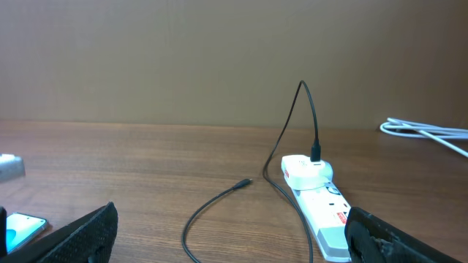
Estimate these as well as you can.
TCP lateral offset to the phone at column 26, row 226 ... 287 mm to the left
hand-cam up/down offset from the tool axis to the phone at column 26, row 226 ... 186 mm down
remaining stroke from the jaw tips to the phone at column 26, row 226 ... 169 mm
